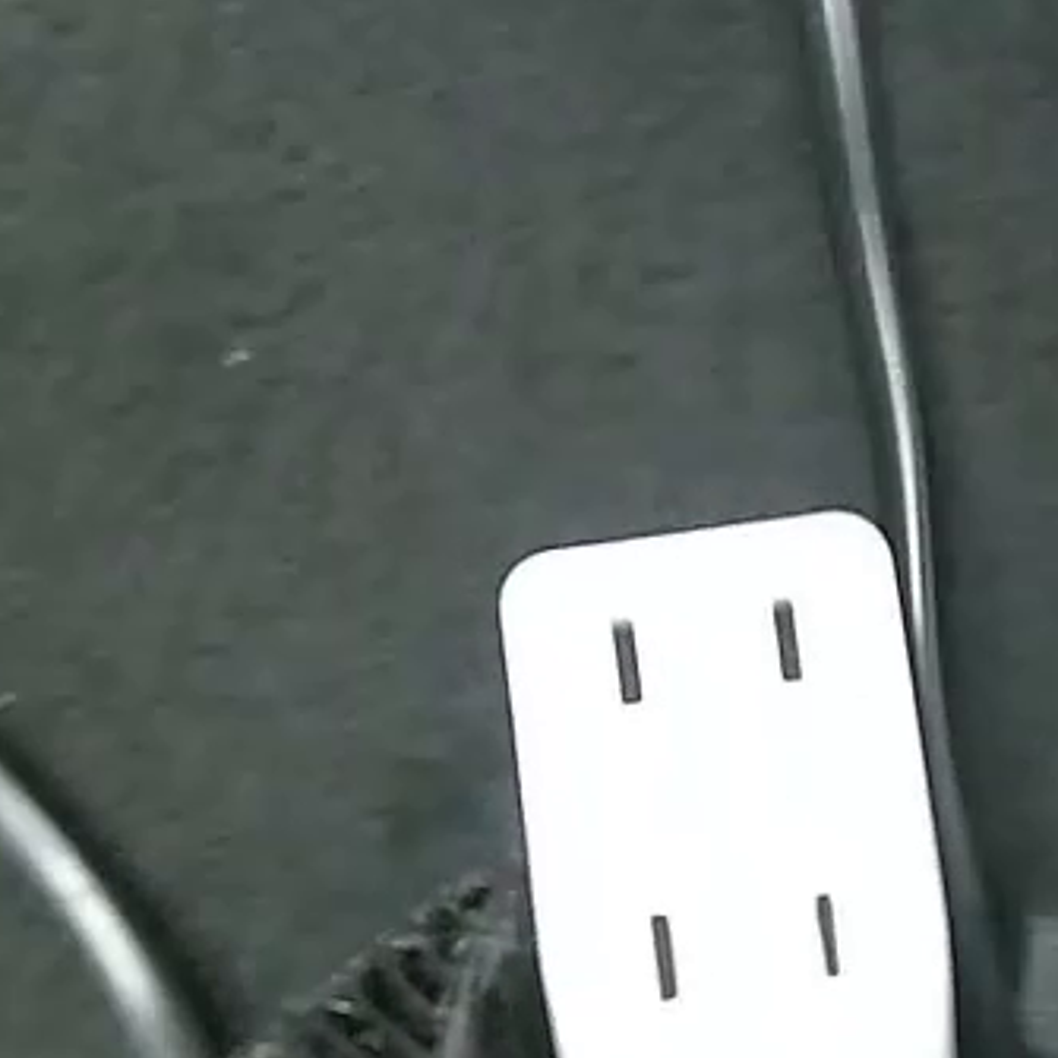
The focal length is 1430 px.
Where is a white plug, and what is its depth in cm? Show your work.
Location: (734, 866)
Edge pixels: (538, 932), (939, 878)
Apparent size = √((939 − 538)² + (932 − 878)²) = 405 px
True size ≈ 3.0 cm
Depth = focal length × true size ÷ apparent size = 1430 × 3.0 ÷ 405 = 10.6 cm
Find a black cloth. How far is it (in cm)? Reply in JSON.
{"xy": [165, 336], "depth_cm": 13.0}
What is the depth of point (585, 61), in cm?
13.0
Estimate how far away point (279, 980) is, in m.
0.12
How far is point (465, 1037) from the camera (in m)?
0.10
